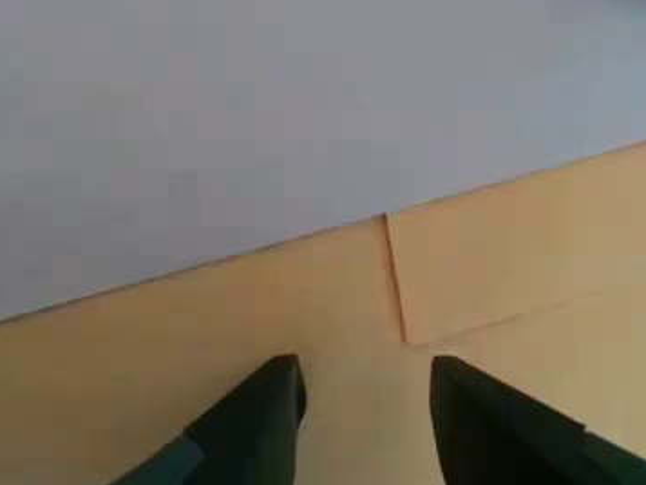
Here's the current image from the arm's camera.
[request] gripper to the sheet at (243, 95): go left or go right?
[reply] left
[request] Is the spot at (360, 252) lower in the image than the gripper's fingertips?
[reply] no
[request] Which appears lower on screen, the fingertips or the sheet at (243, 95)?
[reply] the fingertips
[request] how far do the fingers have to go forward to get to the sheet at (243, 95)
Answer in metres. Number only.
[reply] 0.012
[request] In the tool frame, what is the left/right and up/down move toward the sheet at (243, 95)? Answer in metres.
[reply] 0.023 left, 0.052 up
